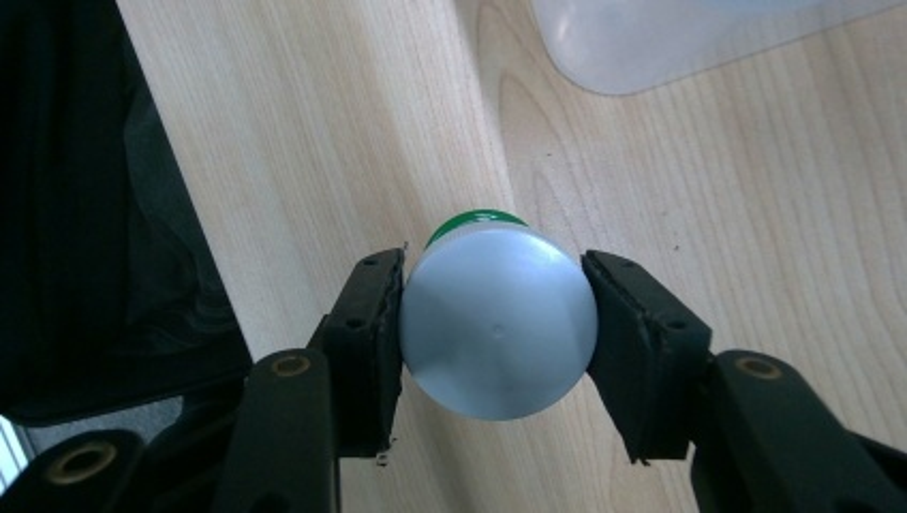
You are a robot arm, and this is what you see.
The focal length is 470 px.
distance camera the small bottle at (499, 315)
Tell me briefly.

Measured from the camera, the small bottle at (499, 315) is 8.7 cm away.

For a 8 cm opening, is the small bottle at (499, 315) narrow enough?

yes

